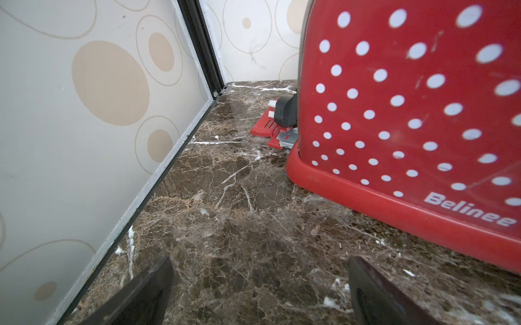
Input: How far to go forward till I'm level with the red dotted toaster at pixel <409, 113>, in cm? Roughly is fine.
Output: 4
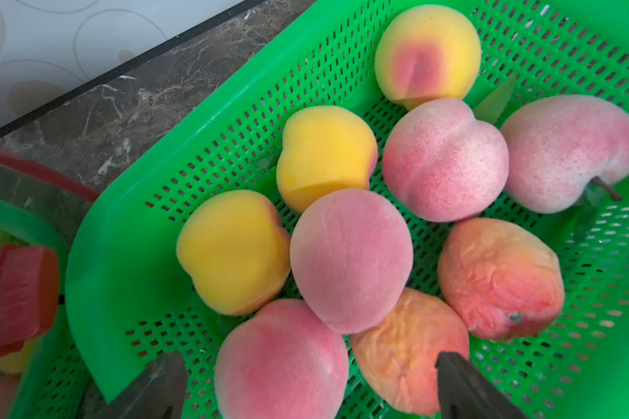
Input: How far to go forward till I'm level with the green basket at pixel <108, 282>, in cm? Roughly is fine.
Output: 8
